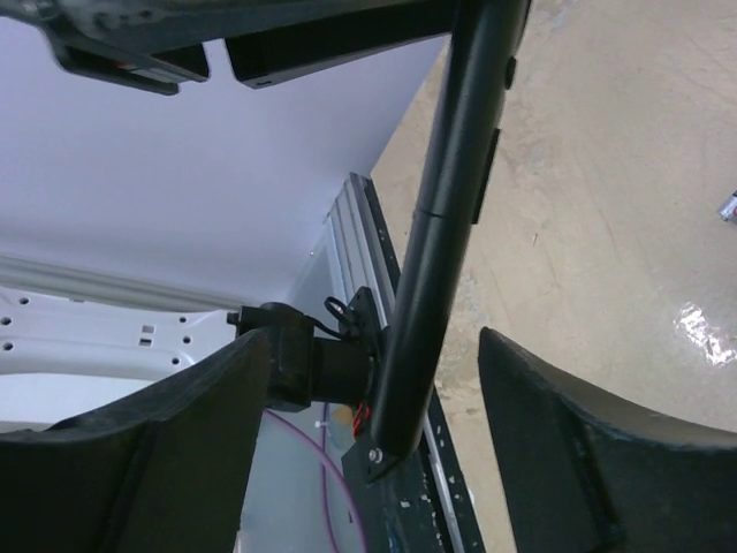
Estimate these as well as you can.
dist the point at column 276, row 294 to the point at column 399, row 85 (cm) ... 40
the point at column 173, row 157 distance from viewpoint (cm) ... 56
the point at column 605, row 143 to the point at column 156, row 454 dist (cm) ... 29
the point at column 156, row 454 distance from viewpoint (cm) ... 7
the point at column 76, row 371 depth from viewpoint (cm) ... 34
the point at column 173, row 157 to the point at column 334, row 158 straight line (cm) ... 20
